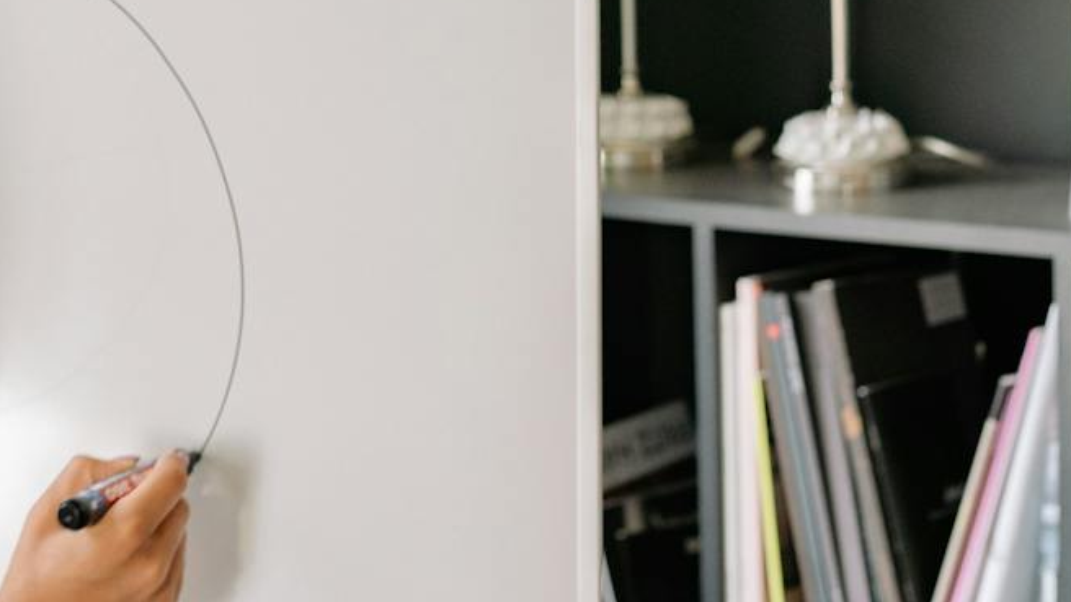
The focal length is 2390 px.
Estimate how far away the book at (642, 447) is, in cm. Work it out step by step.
Edge pixels: (600, 462), (694, 429)
True span: about 9.0 cm
Span in the image = sqrt((694 - 600)^2 + (462 - 429)^2) = 100 px
Depth = focal length * true span / span in the image = 2390 * 9.0 / 100 = 215.1 cm
